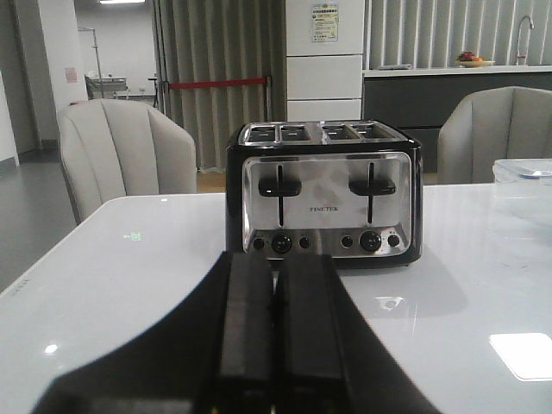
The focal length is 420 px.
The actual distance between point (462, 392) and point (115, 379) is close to 14.8 inches.
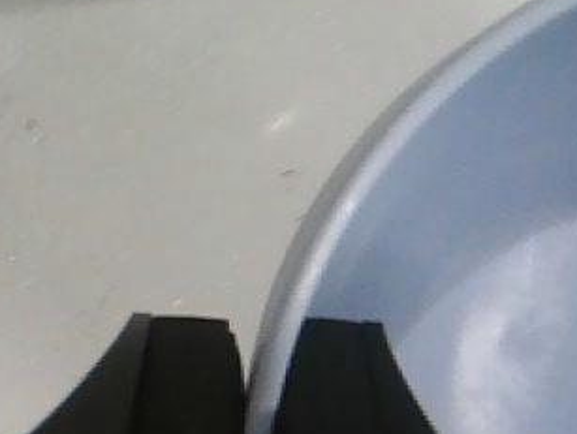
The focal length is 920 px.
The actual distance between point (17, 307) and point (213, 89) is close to 2.6 inches.
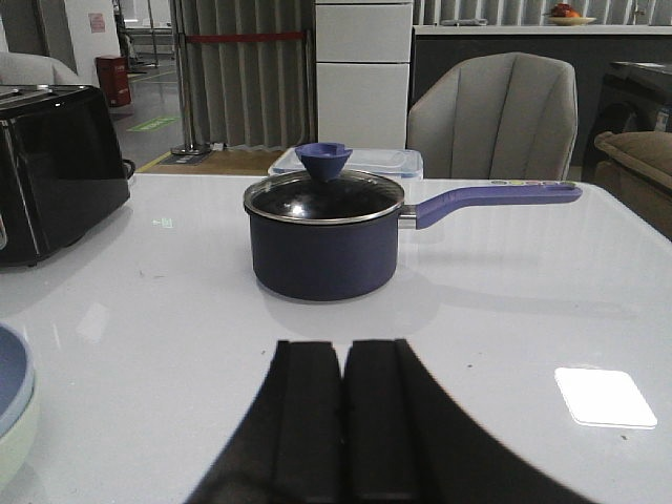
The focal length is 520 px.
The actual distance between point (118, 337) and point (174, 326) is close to 2.0 inches.
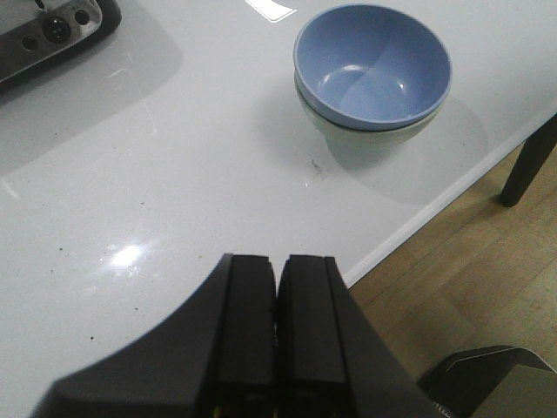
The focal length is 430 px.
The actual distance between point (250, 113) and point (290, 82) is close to 2.3 inches.
